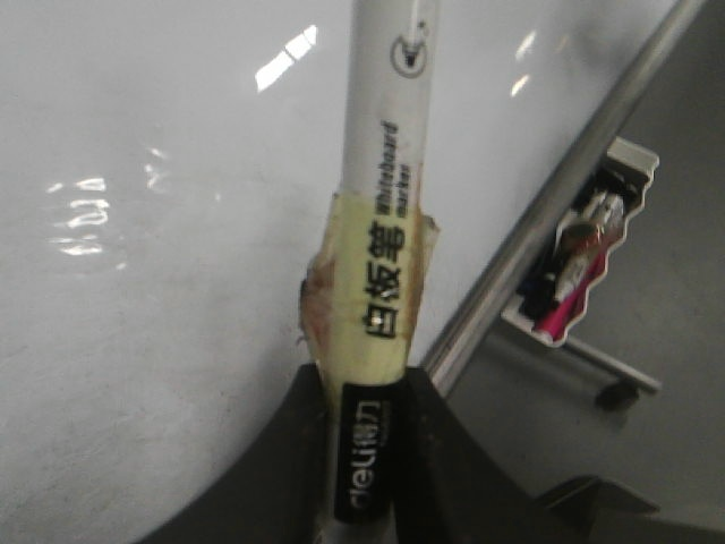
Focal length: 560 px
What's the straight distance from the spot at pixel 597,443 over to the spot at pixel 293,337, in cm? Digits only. 104.4
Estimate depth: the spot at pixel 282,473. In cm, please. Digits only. 7.5
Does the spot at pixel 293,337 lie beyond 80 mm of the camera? Yep.
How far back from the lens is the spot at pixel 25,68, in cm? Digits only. 14.0
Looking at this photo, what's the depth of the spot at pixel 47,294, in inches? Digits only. 5.7
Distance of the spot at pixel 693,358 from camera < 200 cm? Yep.
